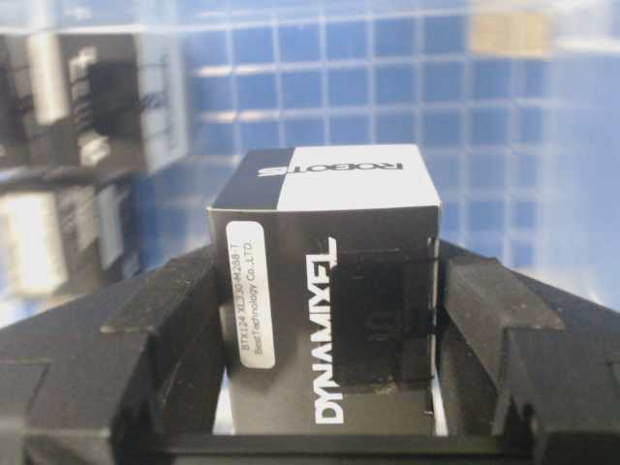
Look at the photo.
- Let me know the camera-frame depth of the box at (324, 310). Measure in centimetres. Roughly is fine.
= 13
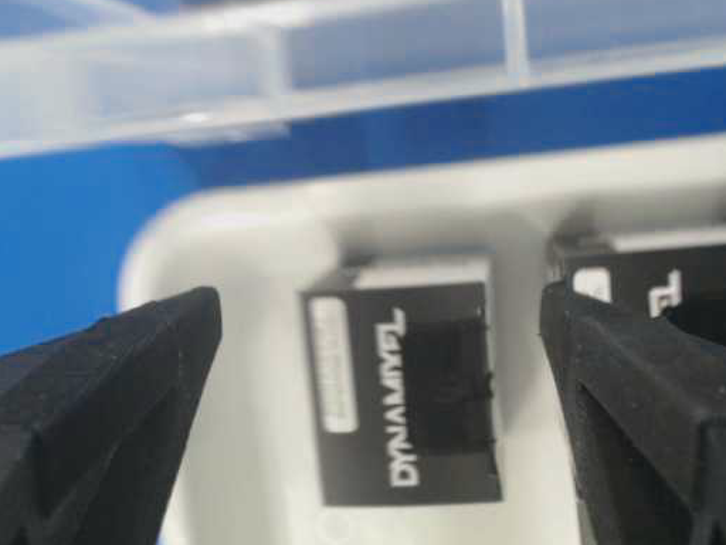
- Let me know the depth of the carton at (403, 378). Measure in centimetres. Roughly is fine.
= 23
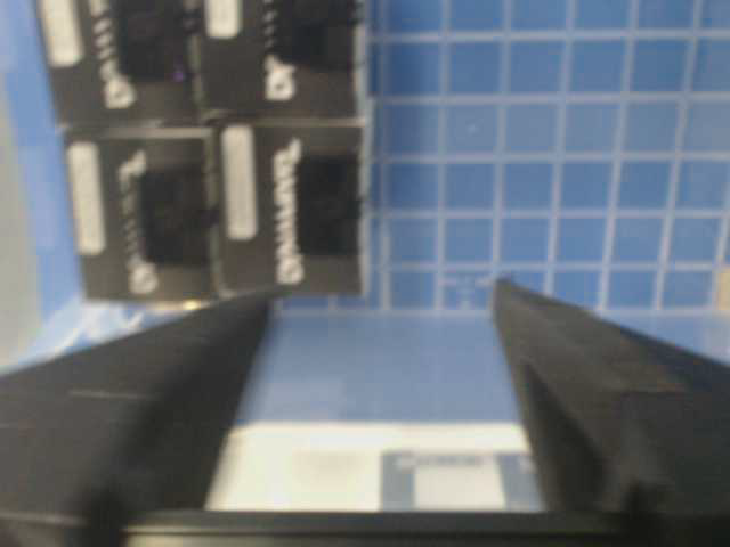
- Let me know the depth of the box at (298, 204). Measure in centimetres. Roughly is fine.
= 24
